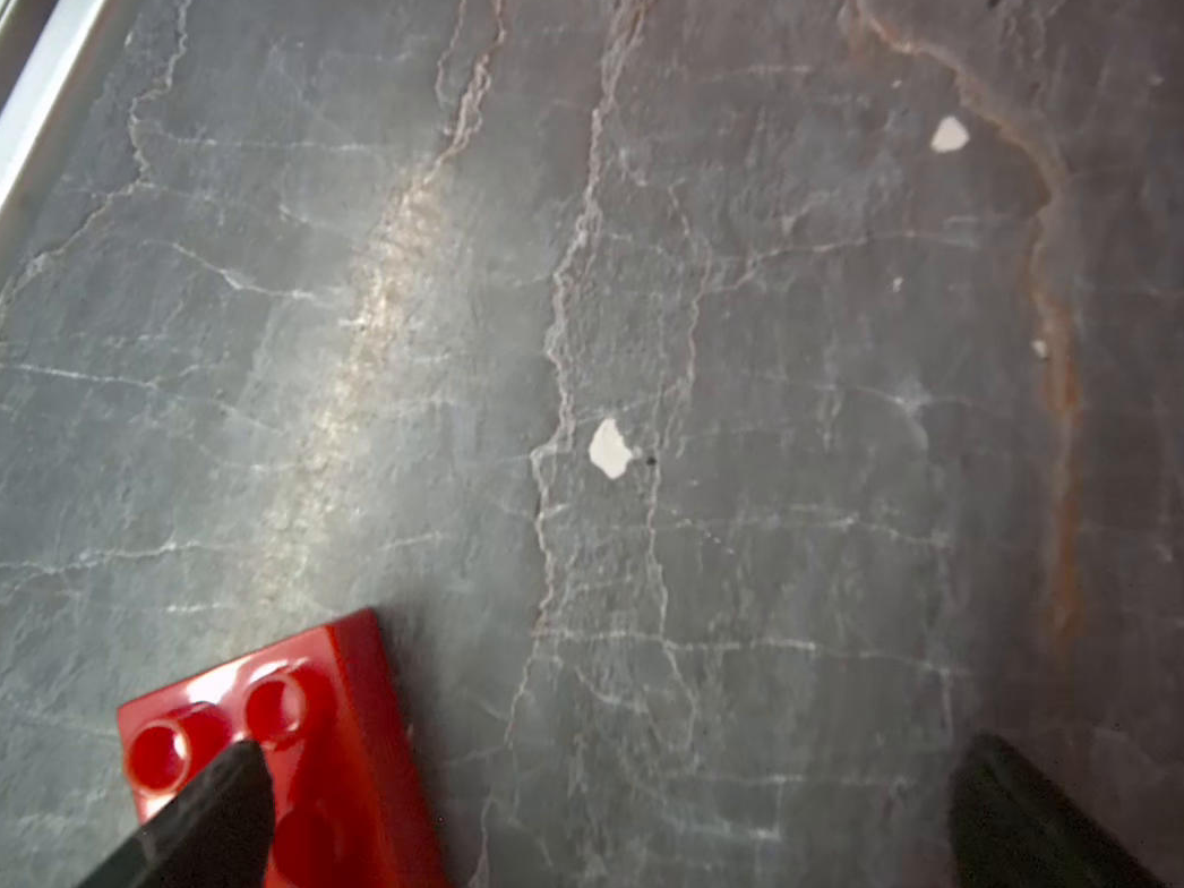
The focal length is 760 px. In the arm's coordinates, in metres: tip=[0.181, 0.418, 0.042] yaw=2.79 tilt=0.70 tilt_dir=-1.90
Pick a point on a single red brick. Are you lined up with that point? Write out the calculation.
Single red brick: pixel (337, 824)
Going straight down, the gripper lands at: (593, 738)
Gap right in the picture: about -0.034 m
Gap up in the picture: about -0.006 m
Picture right, in the arm's axes = (cos(yaw), sin(yaw)) = (cos(2.79), sin(2.79)) = (-0.939, 0.344)
Picture up, in the arm's axes = (-sin(yaw), cos(yaw)) = (-0.344, -0.939)
Move = gap right * picture right + gap up * picture up = -0.034 * (-0.939, 0.344) + (-0.006) * (-0.344, -0.939) = (0.034, -0.006) m
New position = tip + move = (0.181, 0.418) + (0.034, -0.006) = (0.215, 0.412) m
Length of the move = sqrt(0.034^2 + (-0.006)^2) = 0.035 m
Lined up (within 0.02 m)? 0.035 >= 0.02, so no
